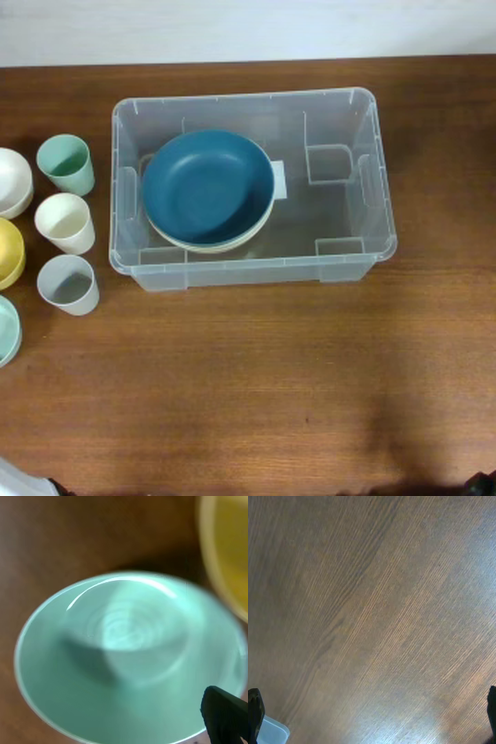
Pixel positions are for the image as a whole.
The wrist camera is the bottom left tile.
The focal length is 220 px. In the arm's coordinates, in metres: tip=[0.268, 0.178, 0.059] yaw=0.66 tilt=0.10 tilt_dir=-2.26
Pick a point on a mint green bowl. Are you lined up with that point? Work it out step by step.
Mint green bowl: at (131, 654)
Spot straight below the gripper: (107, 623)
Gap right in the image ≈ 0.019 m
Gap up in the image ≈ -0.025 m
Image right, in the arm's axes = (cos(yaw), sin(yaw)) = (cos(0.66), sin(0.66)) = (0.790, 0.613)
Image up, in the arm's axes = (-sin(yaw), cos(yaw)) = (-0.613, 0.790)
Move = gap right × image right + gap up × image up = 0.019 × (0.790, 0.613) + (-0.025) × (-0.613, 0.790) = (0.030, -0.008) m
Target = tip + move = (0.268, 0.178) + (0.030, -0.008) = (0.298, 0.170) m
Distance to move = √(0.030² + (-0.008)²) = 0.031 m
Lined up (within 0.02 m)? 0.031 ≥ 0.02, so no
